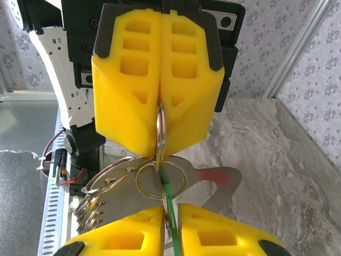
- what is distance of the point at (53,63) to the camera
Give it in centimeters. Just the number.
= 42.8
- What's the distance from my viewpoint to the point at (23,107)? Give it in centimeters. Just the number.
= 70.6
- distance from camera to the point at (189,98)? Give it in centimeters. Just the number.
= 8.1
